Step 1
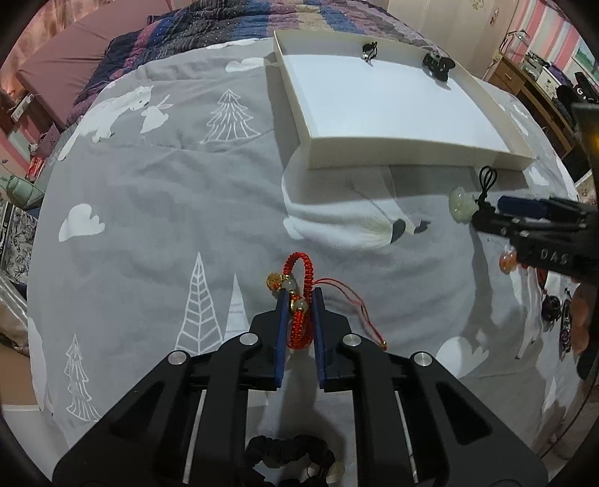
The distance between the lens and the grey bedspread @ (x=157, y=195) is 15.2cm.
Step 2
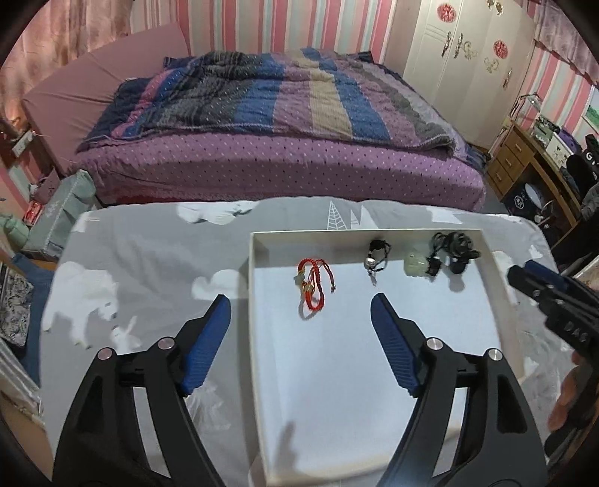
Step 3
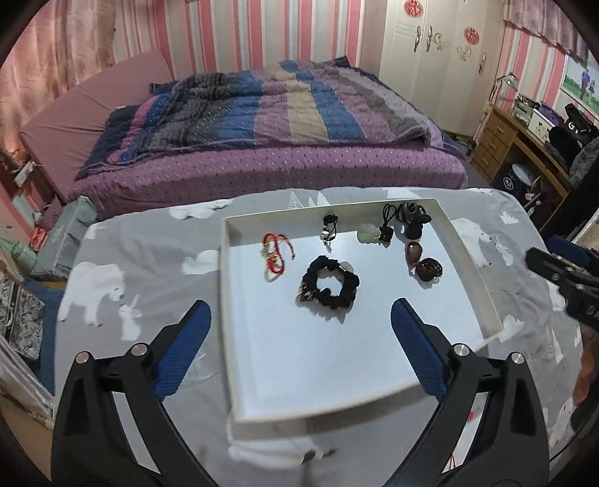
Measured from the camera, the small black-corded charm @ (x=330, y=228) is 31.7cm away.
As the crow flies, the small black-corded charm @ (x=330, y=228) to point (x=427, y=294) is 16.2cm.
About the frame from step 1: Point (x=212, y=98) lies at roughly 19.7cm from the camera.
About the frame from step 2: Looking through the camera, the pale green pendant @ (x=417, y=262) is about 25.5cm away.
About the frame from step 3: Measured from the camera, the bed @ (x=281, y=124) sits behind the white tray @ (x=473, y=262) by 69.7cm.
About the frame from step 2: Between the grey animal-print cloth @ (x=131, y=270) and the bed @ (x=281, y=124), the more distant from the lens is the bed.
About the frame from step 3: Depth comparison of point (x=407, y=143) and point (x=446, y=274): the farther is point (x=407, y=143).
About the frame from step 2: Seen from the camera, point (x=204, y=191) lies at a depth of 90.3cm.
